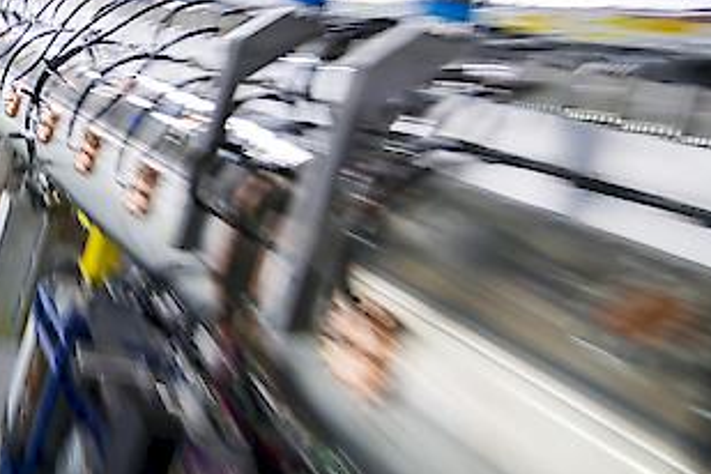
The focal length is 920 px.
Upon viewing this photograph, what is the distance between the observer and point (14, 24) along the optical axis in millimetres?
5053

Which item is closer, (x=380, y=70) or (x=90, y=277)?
(x=380, y=70)

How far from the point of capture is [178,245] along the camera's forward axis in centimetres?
175

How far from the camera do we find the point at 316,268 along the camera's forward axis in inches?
50.5

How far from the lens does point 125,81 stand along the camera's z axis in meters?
2.84

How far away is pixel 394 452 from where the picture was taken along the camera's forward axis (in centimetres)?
102

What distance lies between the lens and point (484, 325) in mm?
1040

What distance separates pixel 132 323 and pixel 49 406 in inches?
18.1

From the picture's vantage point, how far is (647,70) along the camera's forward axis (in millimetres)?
1620

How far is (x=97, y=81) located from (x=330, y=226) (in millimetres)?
1875

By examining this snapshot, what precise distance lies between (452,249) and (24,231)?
373 cm

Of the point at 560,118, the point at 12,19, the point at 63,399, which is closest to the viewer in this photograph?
the point at 560,118

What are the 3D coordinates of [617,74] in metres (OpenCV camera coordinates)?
(0.47, -0.29, 1.65)

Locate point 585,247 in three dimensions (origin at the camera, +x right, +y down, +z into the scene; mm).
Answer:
(263, 12, 1054)

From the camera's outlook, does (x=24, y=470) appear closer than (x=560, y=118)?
No

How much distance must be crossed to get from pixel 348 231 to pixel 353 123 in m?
0.16

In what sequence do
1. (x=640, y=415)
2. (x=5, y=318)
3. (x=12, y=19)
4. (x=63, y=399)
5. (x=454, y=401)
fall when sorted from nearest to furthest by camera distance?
(x=640, y=415)
(x=454, y=401)
(x=63, y=399)
(x=5, y=318)
(x=12, y=19)

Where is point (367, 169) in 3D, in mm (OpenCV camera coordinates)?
(17, -102, 1385)

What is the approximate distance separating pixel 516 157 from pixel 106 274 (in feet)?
9.03

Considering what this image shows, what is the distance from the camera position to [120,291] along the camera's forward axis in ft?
12.0

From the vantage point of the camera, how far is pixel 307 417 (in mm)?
1209

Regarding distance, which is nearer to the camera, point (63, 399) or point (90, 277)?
point (63, 399)

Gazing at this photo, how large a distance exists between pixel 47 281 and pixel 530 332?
2866mm
